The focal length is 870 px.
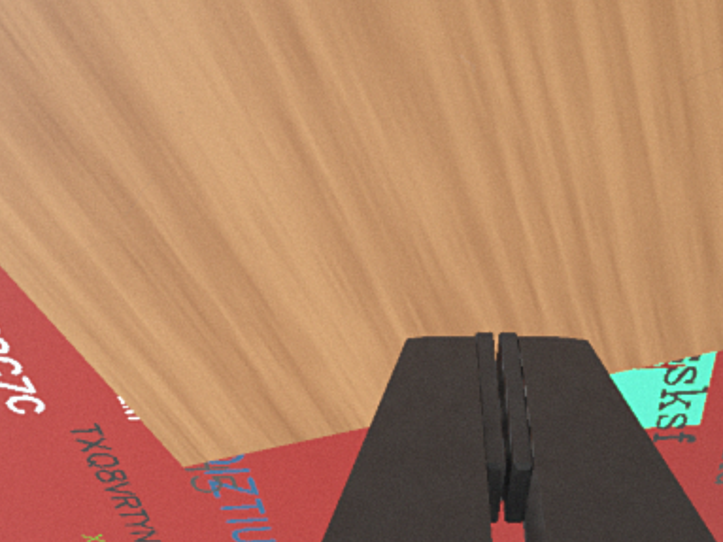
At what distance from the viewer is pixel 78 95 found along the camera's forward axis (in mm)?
194

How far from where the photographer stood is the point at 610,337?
242 millimetres

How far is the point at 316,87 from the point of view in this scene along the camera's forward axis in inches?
7.48

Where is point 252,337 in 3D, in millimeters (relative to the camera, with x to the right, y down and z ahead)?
(-31, 19, 246)

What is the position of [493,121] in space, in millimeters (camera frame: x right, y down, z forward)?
(30, -34, 194)

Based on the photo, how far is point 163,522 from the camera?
32.0cm

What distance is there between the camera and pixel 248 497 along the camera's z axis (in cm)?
30.8

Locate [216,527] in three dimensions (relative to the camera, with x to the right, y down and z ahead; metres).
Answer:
(-0.053, 0.094, 0.322)

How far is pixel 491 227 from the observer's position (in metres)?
0.22

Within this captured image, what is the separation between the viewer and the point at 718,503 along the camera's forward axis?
30.4 cm

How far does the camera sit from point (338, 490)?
304mm

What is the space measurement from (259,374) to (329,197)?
71 millimetres

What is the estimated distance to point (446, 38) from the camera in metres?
0.18
